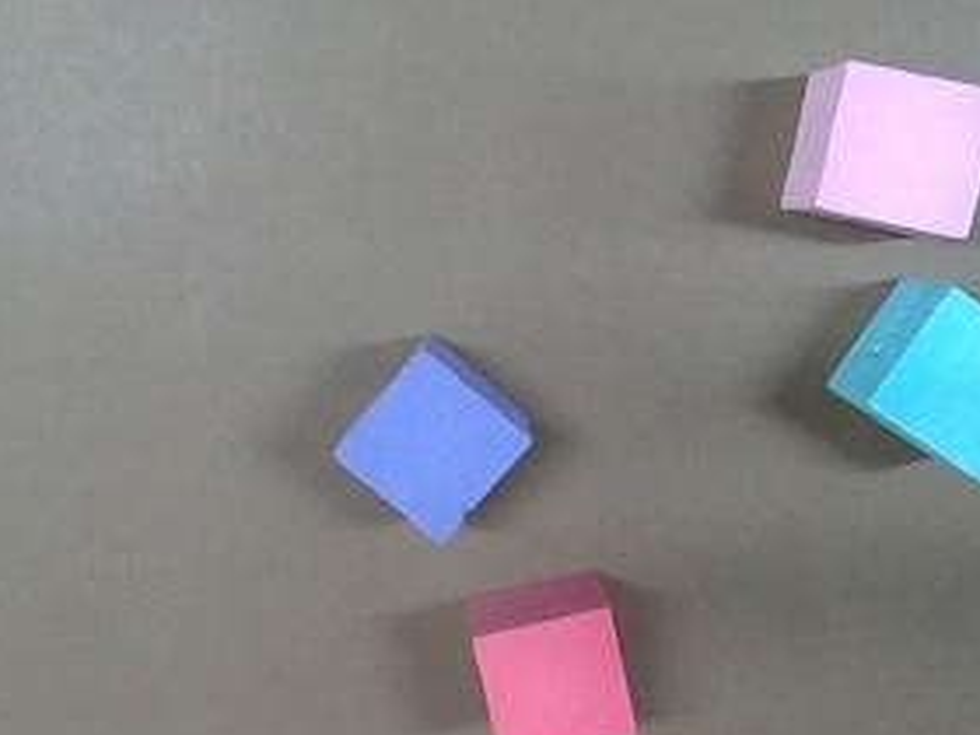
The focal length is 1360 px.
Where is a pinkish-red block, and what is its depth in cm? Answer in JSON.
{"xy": [551, 649], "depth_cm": 57.0}
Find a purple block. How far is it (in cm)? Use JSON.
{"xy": [890, 141], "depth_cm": 53.8}
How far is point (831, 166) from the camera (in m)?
0.540
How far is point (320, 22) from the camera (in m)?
0.597
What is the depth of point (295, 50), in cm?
59.9
